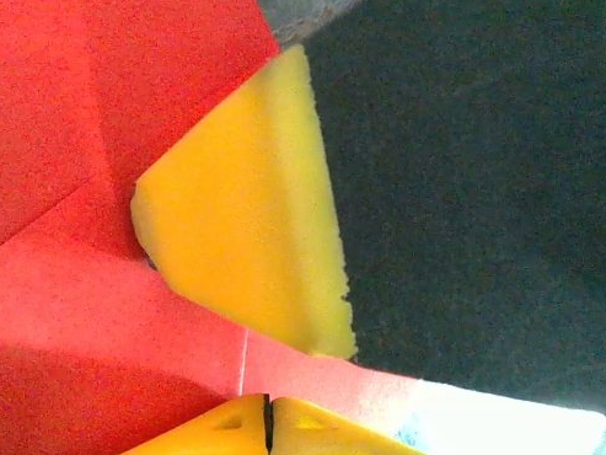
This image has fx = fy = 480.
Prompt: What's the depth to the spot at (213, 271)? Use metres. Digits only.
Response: 0.063

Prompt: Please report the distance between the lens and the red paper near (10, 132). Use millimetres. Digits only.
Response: 65

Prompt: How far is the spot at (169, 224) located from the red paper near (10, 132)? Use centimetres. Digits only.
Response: 2.5

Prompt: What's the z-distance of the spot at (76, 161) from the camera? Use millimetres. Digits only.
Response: 71

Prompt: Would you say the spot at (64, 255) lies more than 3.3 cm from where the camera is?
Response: yes

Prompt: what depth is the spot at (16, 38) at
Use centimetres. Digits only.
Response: 6.6

